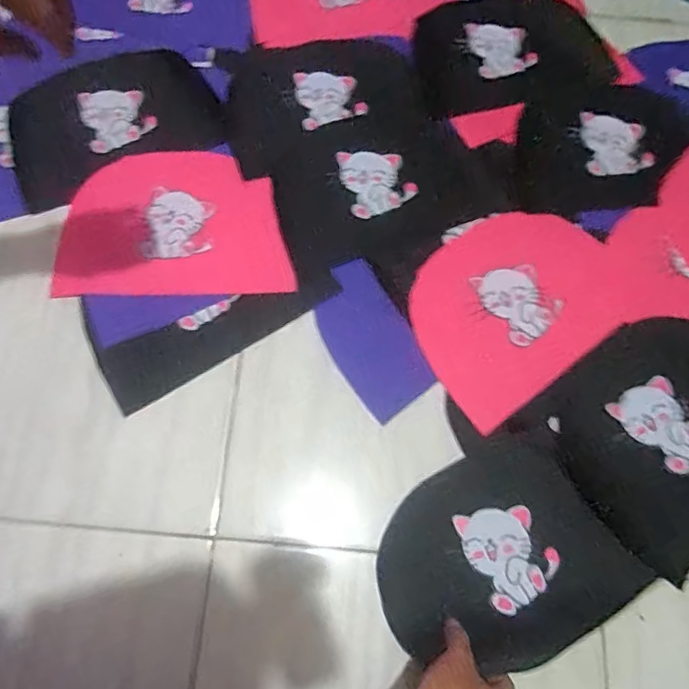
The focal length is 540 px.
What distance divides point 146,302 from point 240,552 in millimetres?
307

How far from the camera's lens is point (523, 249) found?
687 mm

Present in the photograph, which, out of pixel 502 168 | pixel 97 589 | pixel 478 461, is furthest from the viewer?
pixel 502 168

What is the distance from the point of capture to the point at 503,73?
31.48 inches

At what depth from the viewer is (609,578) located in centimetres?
54.9

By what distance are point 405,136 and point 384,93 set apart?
7.9cm

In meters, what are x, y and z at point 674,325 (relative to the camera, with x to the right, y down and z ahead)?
(0.397, -0.023, 0.667)

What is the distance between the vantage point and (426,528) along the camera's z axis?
571mm

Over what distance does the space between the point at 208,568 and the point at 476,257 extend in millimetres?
475

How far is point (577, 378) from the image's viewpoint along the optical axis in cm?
63.5

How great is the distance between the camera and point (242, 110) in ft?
2.414

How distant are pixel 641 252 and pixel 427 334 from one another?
304 millimetres

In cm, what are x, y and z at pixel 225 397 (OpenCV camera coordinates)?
(-13.5, 6.0, 59.8)

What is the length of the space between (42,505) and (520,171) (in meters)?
0.709

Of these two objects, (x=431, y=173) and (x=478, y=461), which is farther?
(x=431, y=173)

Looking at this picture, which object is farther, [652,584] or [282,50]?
[282,50]

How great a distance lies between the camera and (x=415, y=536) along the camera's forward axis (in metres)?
0.569

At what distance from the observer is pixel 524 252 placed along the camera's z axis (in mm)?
685

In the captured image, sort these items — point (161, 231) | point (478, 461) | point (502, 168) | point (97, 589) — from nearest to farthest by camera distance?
1. point (97, 589)
2. point (478, 461)
3. point (161, 231)
4. point (502, 168)

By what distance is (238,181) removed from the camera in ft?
2.306

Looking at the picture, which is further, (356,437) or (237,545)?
(356,437)

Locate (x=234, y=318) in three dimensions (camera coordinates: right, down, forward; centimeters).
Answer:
(-13.1, -3.1, 63.0)

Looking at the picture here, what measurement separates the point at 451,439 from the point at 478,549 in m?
0.116
